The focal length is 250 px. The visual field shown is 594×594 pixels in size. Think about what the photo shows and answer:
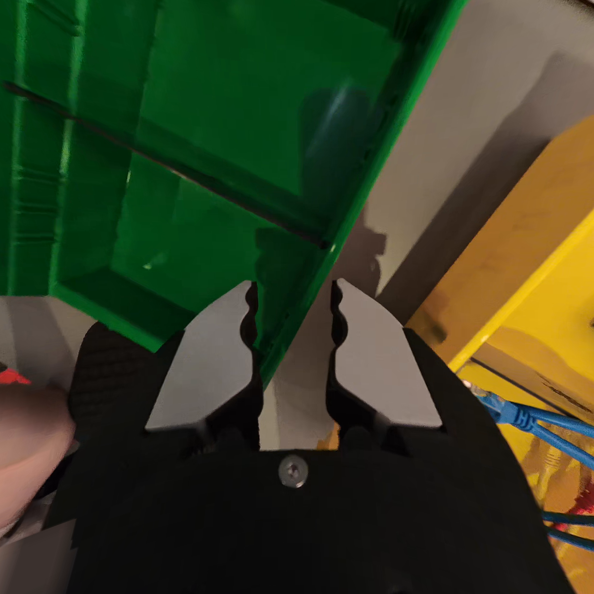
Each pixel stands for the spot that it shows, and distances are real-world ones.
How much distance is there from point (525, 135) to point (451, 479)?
0.703 feet

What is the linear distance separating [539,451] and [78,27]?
449 mm

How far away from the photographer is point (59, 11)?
0.467ft

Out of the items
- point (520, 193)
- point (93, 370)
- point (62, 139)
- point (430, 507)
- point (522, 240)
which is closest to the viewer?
point (430, 507)

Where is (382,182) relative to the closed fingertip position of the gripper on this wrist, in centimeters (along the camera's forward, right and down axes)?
(4.2, 6.6, -7.9)

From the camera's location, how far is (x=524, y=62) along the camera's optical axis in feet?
0.50

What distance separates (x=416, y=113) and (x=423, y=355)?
17.5cm

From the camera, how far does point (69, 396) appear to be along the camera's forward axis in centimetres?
30.2

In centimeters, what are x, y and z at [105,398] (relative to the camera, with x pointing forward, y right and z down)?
(28.9, -22.2, 11.8)

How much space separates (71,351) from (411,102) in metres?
0.41

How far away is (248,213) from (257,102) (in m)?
0.08

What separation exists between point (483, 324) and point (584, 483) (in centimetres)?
20.4

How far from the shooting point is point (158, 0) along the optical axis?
0.18 m

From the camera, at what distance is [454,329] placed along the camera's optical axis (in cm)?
12.6

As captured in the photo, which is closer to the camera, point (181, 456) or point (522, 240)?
point (181, 456)

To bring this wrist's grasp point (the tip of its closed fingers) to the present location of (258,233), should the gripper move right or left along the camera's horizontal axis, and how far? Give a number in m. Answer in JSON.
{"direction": "left", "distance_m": 0.032}

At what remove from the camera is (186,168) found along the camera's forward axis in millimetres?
210

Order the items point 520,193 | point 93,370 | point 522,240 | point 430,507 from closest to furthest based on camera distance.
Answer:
point 430,507 → point 522,240 → point 520,193 → point 93,370

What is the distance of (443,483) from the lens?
49 millimetres

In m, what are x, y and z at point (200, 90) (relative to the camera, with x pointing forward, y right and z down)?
(0.193, -0.075, -0.160)

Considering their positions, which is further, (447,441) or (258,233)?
(258,233)

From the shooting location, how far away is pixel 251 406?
0.07 m

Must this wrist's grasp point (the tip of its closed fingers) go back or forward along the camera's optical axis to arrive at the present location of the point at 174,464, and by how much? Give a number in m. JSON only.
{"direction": "back", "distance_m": 0.091}

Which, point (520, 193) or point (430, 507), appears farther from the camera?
point (520, 193)

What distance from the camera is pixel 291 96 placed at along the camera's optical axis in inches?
7.15

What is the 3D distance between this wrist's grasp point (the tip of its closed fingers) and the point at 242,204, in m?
0.07

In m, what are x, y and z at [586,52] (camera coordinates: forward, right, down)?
(0.146, 0.169, -0.143)
